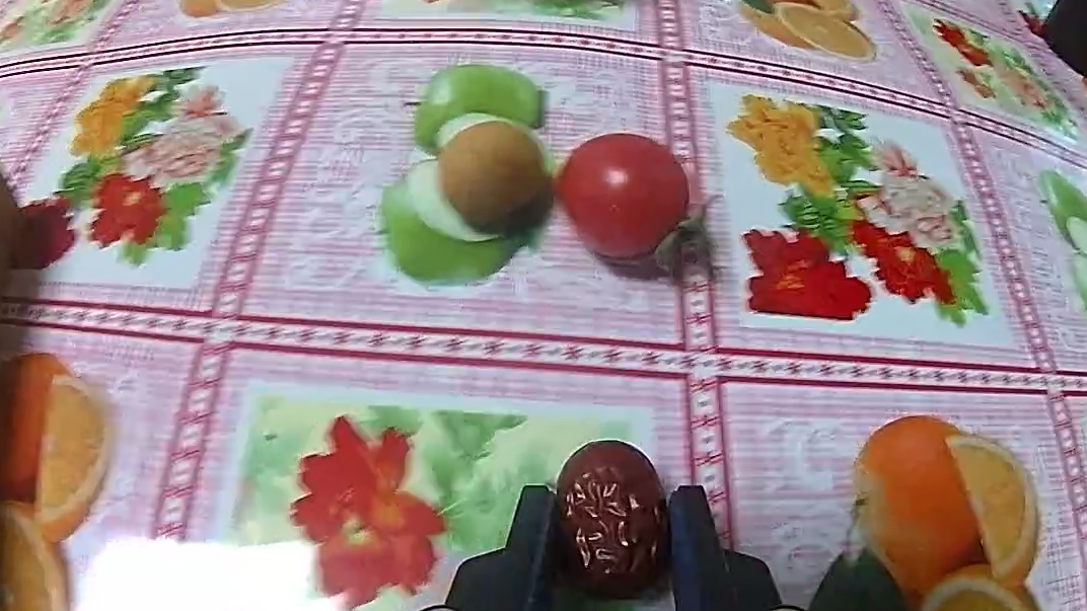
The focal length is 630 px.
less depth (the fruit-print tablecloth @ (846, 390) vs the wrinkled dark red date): the wrinkled dark red date
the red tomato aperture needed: 3 centimetres
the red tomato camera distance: 14 centimetres
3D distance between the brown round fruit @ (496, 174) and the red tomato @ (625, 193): 3 centimetres
